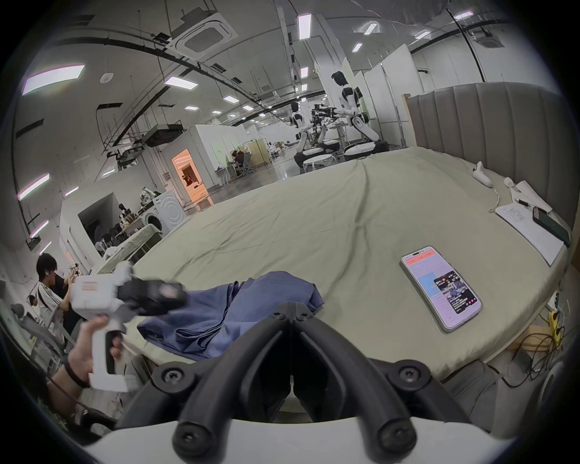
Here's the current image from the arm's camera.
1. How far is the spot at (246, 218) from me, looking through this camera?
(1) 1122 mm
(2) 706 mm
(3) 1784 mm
(2) 706 mm
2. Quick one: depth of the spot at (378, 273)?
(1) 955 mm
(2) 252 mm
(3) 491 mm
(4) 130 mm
(2) 252 mm
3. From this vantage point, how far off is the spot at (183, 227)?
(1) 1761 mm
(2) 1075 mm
(2) 1075 mm
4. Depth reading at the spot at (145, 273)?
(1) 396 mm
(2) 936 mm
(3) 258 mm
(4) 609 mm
(4) 609 mm
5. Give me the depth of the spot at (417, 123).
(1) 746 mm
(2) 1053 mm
(1) 746 mm
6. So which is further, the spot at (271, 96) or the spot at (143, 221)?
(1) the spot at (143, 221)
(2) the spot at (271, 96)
(2) the spot at (271, 96)
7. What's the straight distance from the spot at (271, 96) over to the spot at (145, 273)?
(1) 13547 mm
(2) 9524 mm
(2) 9524 mm
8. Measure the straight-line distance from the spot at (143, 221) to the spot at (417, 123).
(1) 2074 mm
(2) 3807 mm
(2) 3807 mm
